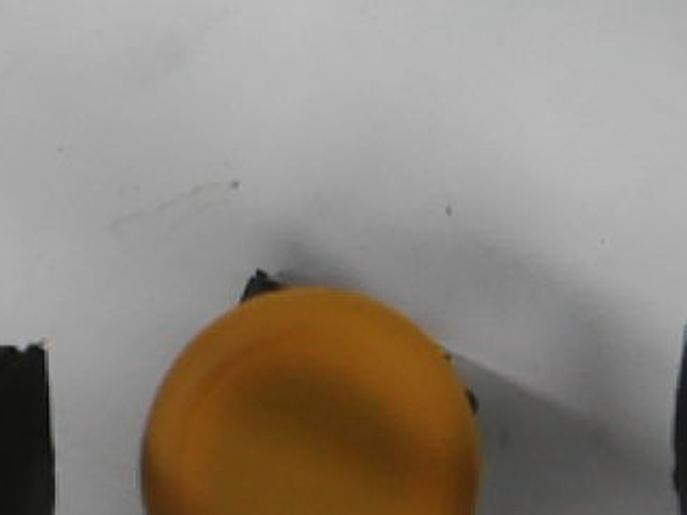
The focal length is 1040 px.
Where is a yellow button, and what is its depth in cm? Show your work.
Position in the image: (310, 437)
Opposite edges: (143, 466), (478, 466)
Apparent span = 478 - 143 = 335 px
Physical span ≈ 3.8 cm
Distance = focal length × physical span / apparent span = 1040 × 3.8 / 335 = 11.8 cm
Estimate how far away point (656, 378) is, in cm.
19.2
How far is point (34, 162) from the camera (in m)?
0.19
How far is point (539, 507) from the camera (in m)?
0.19
